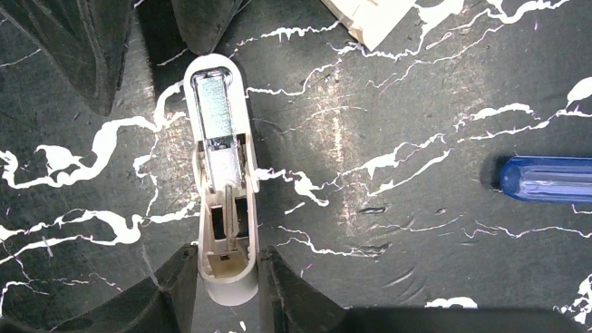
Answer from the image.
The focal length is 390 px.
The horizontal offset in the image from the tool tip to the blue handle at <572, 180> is 15.4 centimetres right.
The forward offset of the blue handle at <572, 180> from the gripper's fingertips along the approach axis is 3.6 centimetres.
